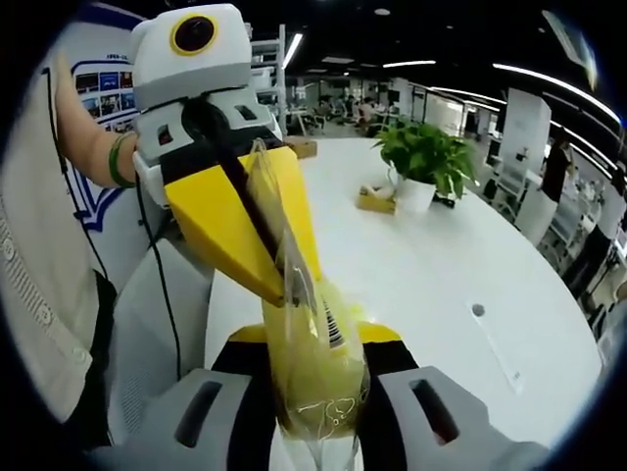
> Compute the depth of the surface at column 375, row 225 in camera coordinates.
Roughly 635 mm
> For this photo, is the surface at column 409, row 88 or the surface at column 169, row 380 closer to the camera?
The surface at column 169, row 380
> Say the depth of the surface at column 373, row 66.
Roughly 4493 mm
